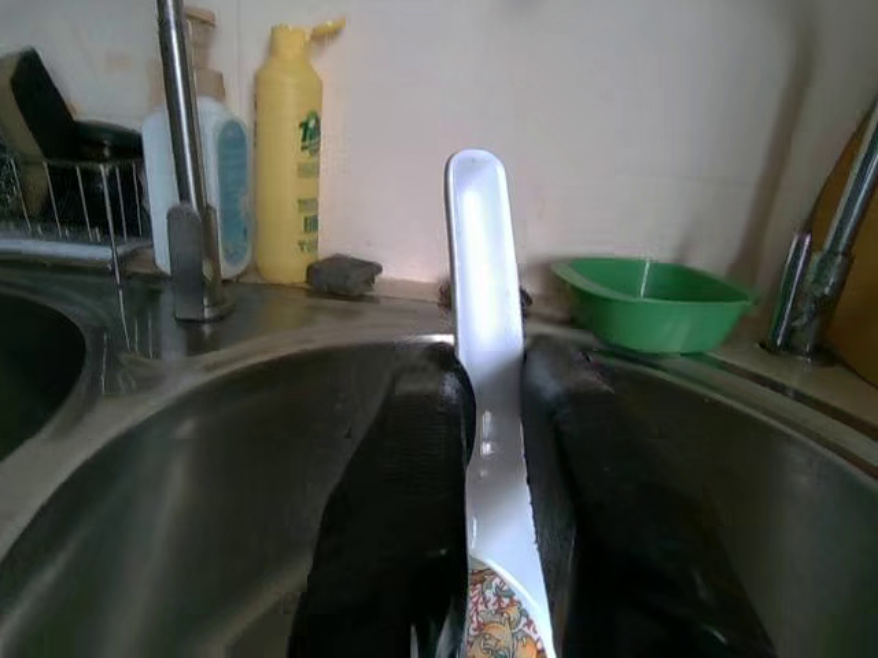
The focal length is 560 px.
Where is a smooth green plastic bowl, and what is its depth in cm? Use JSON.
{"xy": [623, 307], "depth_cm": 37.1}
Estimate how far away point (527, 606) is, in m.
0.103
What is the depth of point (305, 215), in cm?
43.3
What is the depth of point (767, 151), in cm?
44.1
